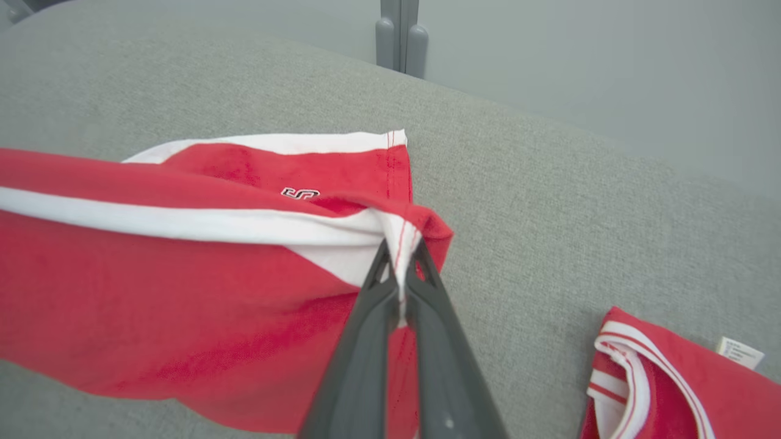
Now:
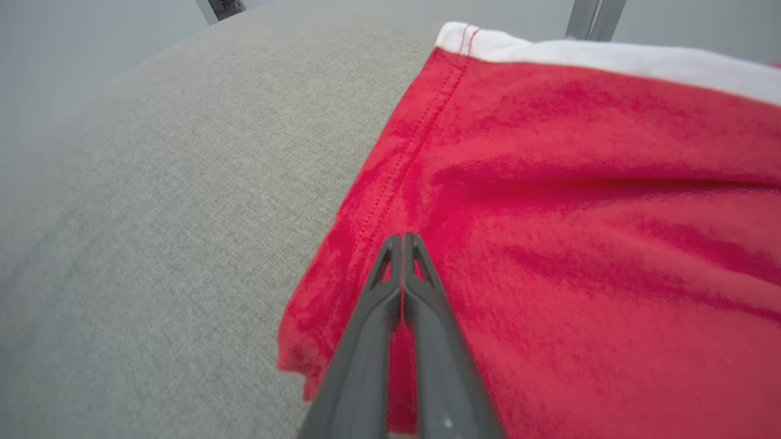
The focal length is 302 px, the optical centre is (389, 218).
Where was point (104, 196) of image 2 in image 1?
out of view
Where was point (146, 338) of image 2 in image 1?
out of view
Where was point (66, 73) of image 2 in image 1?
out of view
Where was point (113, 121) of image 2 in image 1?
out of view
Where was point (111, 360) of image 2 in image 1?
out of view
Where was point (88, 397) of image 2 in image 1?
out of view
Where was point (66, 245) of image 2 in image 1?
out of view
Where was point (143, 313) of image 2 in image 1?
out of view
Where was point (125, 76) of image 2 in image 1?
out of view
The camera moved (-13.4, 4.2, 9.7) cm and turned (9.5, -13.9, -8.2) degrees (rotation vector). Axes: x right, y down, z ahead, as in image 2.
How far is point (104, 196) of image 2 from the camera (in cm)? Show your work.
Match in image 1: out of view, so can't triangulate
Estimated depth ≈ 21.4 cm
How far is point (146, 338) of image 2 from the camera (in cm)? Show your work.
Match in image 1: out of view, so can't triangulate
Estimated depth ≈ 14.7 cm
